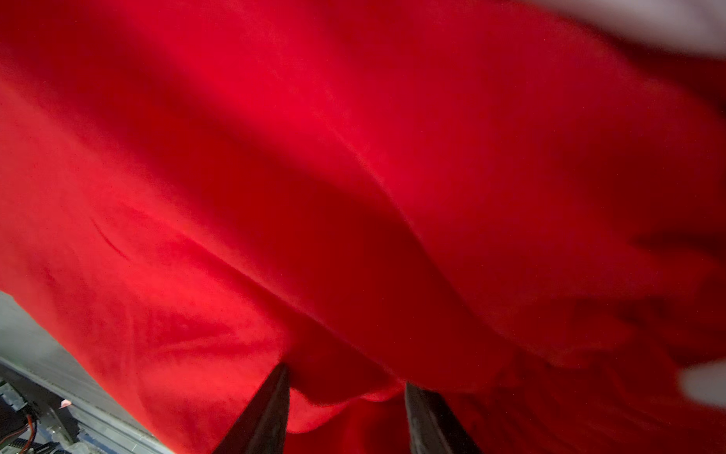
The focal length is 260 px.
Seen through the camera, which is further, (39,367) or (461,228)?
(39,367)

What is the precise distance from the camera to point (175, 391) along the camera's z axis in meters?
0.109

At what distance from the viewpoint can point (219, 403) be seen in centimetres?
10.6

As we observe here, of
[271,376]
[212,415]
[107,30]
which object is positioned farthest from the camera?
[212,415]

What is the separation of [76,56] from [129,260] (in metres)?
0.062

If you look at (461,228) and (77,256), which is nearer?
(461,228)

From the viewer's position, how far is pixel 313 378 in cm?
9.1

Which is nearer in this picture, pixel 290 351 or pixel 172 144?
pixel 172 144

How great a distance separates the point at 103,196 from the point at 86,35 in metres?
0.042

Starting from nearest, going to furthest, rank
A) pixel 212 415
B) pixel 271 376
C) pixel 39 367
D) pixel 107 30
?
pixel 107 30 → pixel 271 376 → pixel 212 415 → pixel 39 367

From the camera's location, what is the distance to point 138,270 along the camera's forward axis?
0.307 feet

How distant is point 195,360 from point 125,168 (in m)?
0.075

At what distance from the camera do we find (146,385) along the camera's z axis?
111 millimetres

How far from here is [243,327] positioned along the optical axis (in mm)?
94

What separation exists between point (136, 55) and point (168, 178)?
0.027 metres

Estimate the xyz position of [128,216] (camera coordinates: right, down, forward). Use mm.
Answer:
(-77, -3, 81)

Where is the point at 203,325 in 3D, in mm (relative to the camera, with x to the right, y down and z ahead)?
(-62, 36, 98)

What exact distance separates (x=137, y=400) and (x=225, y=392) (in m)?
0.051

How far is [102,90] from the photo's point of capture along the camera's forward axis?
6.1 centimetres

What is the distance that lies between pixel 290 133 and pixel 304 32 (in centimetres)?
1.9

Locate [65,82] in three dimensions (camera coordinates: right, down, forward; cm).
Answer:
(-7.3, -3.3, 6.1)

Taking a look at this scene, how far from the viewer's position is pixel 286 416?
86 millimetres

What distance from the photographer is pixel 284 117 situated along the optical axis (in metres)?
0.060
